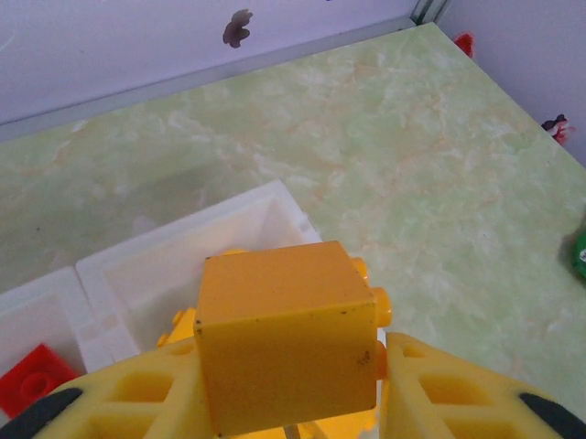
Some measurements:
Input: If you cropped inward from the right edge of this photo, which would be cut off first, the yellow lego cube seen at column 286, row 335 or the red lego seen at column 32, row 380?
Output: The yellow lego cube
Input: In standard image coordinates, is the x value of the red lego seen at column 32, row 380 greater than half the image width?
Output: No
